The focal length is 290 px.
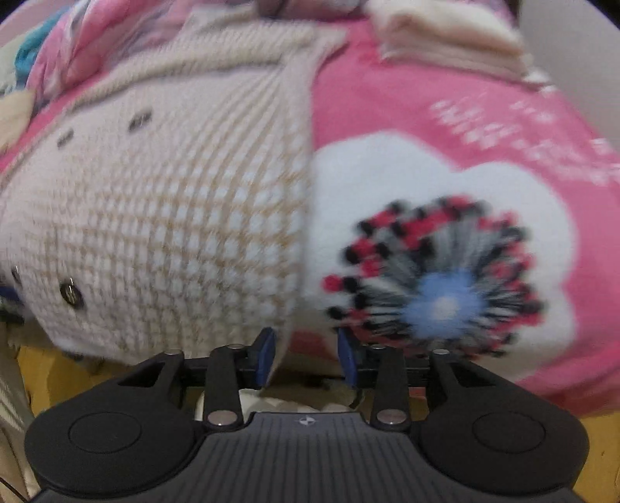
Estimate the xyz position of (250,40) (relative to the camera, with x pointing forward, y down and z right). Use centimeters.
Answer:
(32.3, -32.8, -8.6)

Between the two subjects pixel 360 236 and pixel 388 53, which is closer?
pixel 360 236

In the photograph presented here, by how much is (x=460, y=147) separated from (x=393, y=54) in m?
0.212

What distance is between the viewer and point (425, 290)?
0.153m

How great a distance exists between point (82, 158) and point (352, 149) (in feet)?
0.826

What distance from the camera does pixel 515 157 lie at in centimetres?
18.0

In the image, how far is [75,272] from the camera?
0.167 metres

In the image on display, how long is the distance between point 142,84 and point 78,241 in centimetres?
27.7

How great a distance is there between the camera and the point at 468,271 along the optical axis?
0.148m

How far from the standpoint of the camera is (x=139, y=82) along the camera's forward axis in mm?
310

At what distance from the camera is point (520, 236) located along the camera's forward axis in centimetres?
14.6

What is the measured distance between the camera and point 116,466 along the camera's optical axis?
35 mm

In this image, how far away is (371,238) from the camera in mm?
157

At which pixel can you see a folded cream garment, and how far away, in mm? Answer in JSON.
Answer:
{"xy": [445, 39], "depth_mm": 259}

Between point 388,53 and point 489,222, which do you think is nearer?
point 489,222

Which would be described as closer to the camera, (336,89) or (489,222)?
(489,222)

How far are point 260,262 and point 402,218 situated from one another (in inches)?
3.26

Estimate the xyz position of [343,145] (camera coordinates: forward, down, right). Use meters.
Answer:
(0.189, -0.083, 0.024)
